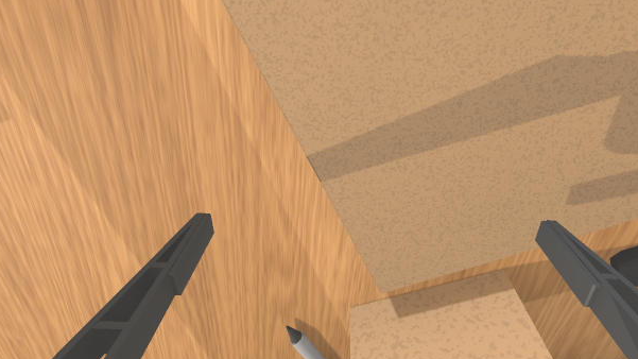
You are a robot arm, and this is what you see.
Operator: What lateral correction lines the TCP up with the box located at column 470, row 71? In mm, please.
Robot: 27 mm right
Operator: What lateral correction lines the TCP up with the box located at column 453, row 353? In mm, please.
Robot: 40 mm right
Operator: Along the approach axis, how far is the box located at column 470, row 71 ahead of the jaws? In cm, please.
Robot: approximately 1.3 cm
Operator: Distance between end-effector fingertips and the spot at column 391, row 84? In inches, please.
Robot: approximately 1.8 in
